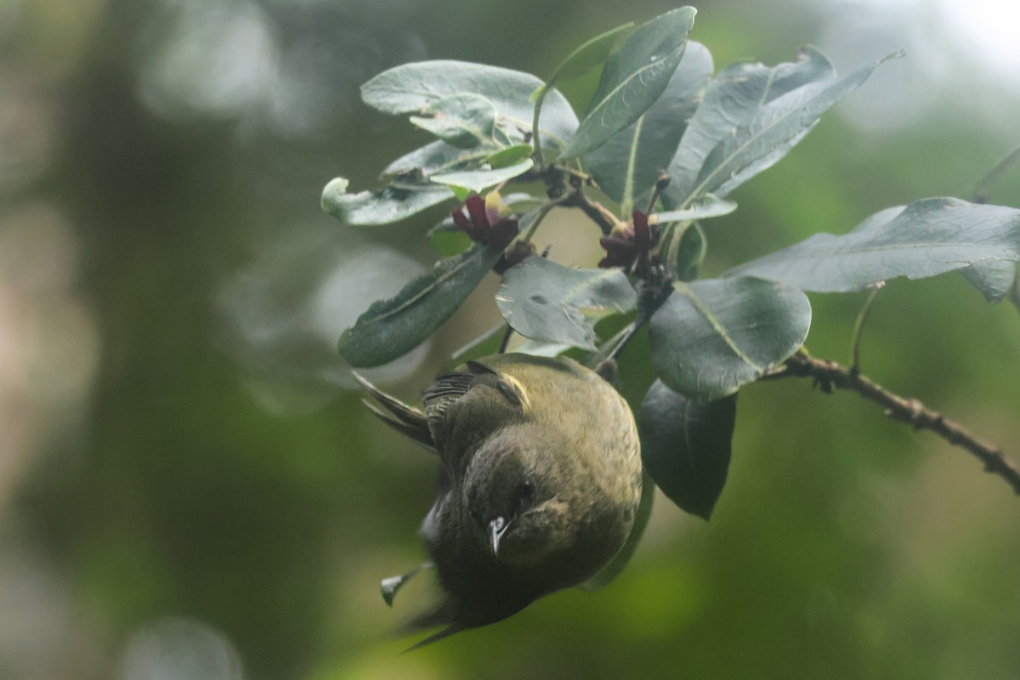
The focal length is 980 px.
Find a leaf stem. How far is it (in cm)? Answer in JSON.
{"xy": [860, 330], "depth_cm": 36.1}
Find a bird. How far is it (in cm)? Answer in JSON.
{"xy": [518, 484], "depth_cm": 26.8}
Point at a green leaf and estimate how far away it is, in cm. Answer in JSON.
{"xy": [473, 81], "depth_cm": 32.1}
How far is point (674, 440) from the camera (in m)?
0.311
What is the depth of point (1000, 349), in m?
0.478
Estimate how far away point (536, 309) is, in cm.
26.0
